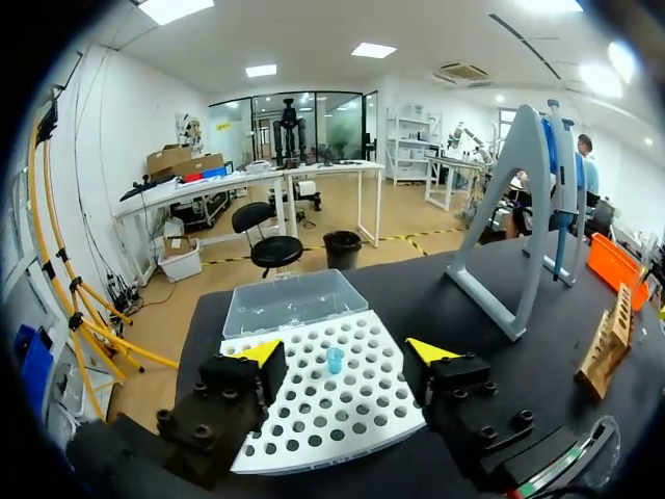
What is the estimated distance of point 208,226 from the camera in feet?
8.138

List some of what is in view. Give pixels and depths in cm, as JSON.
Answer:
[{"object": "tip box", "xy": [334, 415], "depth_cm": 10.3}]

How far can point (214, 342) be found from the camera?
0.710 ft

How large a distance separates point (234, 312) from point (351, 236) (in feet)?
4.687

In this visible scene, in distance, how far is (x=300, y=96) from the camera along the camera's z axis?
13.970 ft

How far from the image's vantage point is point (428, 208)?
119.27 inches

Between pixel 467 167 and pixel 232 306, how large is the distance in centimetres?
328.6

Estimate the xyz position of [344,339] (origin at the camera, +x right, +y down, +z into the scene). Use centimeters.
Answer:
(0.1, 5.9, 15.7)

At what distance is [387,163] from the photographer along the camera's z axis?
442.5 cm

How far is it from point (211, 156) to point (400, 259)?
2732 millimetres

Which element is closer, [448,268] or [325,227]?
[448,268]

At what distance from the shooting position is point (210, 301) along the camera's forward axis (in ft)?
0.910

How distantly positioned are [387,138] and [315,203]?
258.6 cm

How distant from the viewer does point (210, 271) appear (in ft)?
5.420

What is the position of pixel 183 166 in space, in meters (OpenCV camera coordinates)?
(-1.990, -1.161, 2.022)

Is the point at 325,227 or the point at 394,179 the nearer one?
the point at 325,227

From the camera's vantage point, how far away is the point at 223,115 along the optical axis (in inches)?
154.68
